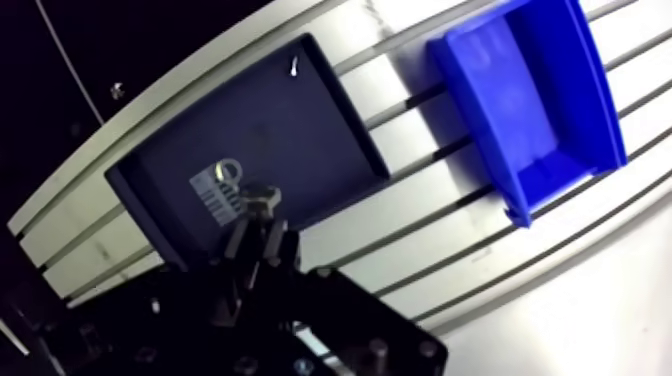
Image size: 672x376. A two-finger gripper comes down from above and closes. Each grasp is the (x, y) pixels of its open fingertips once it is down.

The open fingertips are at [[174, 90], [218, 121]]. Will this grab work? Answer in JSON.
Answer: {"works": true}

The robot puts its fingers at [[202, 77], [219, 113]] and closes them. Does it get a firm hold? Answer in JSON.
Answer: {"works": true}

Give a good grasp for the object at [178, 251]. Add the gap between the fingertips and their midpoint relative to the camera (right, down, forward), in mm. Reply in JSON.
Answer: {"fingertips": [[192, 90], [207, 116]], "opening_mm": 25, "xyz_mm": [-105, -75, 285]}

